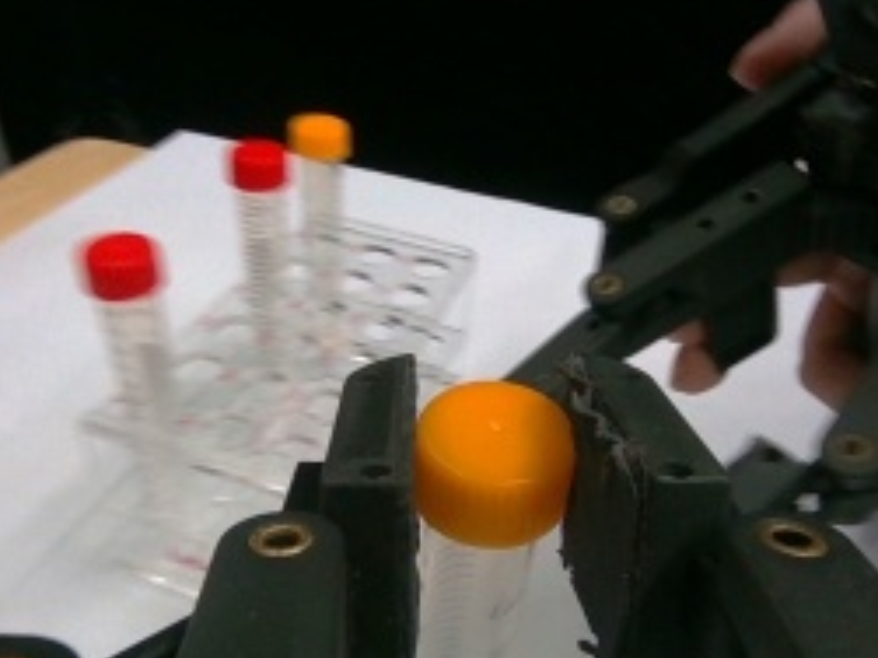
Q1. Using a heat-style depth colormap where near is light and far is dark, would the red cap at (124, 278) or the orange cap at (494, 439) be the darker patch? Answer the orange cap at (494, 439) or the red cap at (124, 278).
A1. The red cap.

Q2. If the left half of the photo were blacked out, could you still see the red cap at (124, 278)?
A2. No.

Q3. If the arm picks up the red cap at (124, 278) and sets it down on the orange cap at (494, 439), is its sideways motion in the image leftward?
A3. No.

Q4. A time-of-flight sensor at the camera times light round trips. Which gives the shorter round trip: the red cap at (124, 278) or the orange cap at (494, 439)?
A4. The orange cap.

